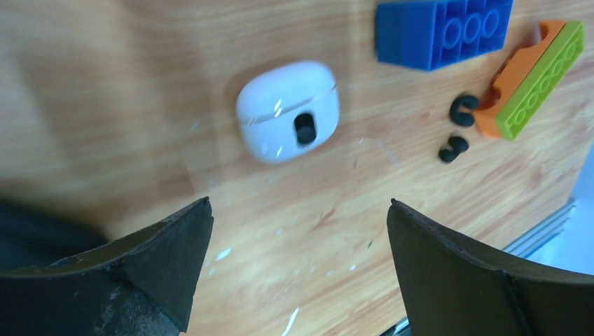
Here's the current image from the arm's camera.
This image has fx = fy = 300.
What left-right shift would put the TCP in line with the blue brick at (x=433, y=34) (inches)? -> 2.6 inches right
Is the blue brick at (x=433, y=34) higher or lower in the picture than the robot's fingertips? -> Higher
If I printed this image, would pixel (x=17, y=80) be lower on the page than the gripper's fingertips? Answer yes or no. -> No
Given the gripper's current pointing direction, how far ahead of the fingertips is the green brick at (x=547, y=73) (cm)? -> Approx. 13.2 centimetres
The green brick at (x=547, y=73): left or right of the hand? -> Right
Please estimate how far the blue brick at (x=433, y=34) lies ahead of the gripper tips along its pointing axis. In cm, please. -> Approx. 6.7 centimetres
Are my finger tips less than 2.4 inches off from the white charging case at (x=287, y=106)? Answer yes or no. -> Yes
